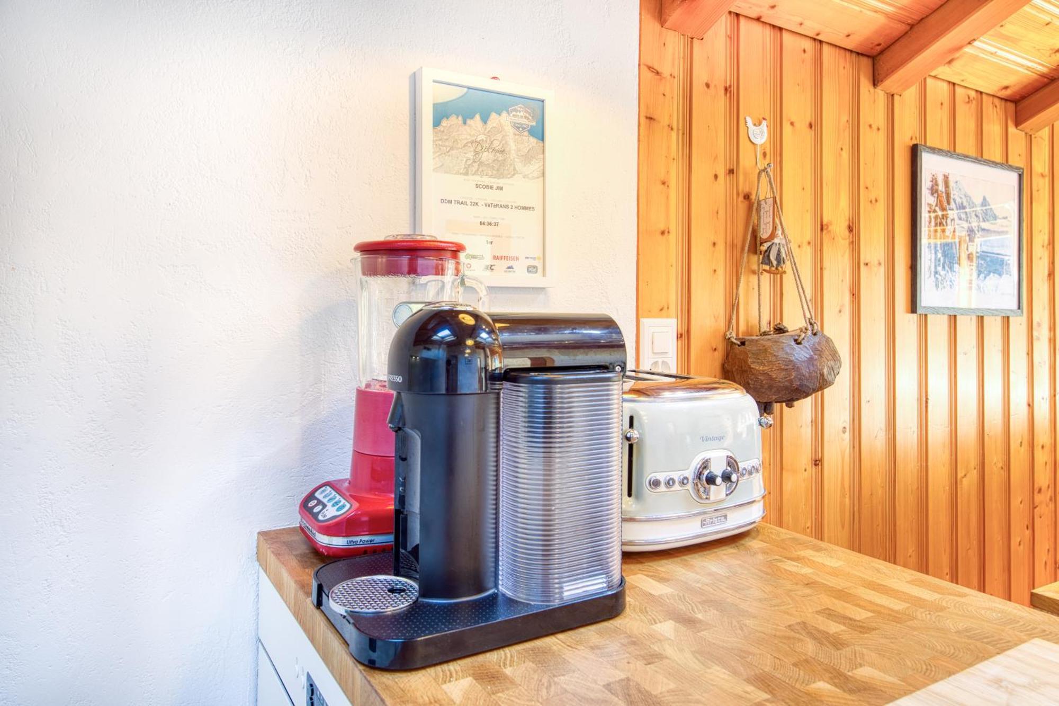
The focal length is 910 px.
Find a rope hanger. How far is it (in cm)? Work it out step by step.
Location: (786, 245)
Opposite edges: (747, 116), (777, 332)
Size in pixels = √((777 − 747)² + (332 − 116)²) = 218 px
True size ≈ 35.5 cm
Distance from the camera = focal length × true size ÷ size in pixels = 910 × 35.5 ÷ 218 = 148.2 cm
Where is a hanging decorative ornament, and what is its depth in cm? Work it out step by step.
Location: (778, 343)
Opposite edges: (748, 117), (770, 424)
Size in pixels = √((770 − 748)² + (424 − 117)²) = 308 px
True size ≈ 47.1 cm
Distance from the camera = focal length × true size ÷ size in pixels = 910 × 47.1 ÷ 308 = 139.2 cm
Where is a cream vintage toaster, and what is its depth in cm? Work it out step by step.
Location: (687, 461)
Opposite edges: (685, 544), (689, 376)
Size in pixels = √((689 − 685)² + (544 − 376)²) = 168 px
True size ≈ 18.6 cm
Distance from the camera = focal length × true size ÷ size in pixels = 910 × 18.6 ÷ 168 = 100.8 cm
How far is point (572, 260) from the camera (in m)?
1.255
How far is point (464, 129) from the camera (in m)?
1.149
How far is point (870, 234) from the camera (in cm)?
165.4
